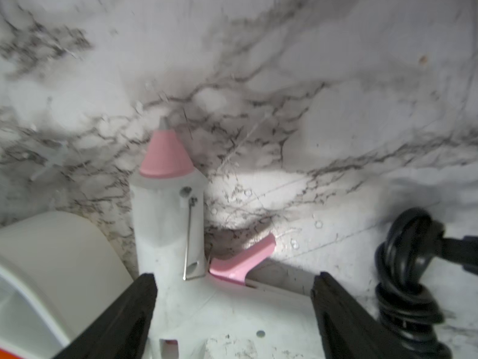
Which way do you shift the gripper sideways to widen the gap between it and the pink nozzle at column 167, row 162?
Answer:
right
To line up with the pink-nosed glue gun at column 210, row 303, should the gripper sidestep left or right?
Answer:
left
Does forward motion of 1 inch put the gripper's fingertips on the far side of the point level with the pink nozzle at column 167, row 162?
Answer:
no
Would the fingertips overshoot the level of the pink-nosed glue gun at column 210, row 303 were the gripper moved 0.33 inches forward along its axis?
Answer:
no
